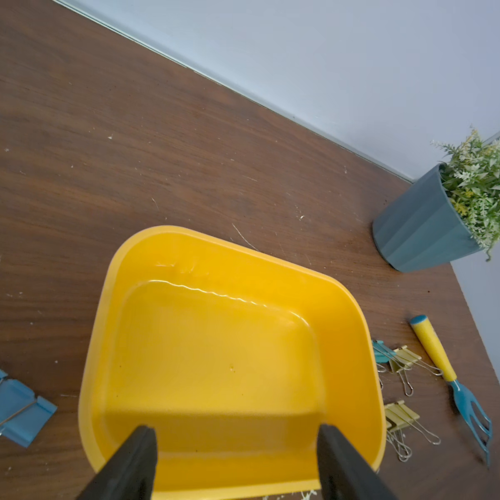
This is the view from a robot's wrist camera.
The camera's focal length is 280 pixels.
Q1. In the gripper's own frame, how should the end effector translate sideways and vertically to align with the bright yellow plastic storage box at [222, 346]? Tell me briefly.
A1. Shift 1.0 centimetres left and 9.2 centimetres down.

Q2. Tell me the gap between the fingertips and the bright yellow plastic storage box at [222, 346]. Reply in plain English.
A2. Straight-line range from the fingertips to the bright yellow plastic storage box at [222, 346]: 17.2 centimetres.

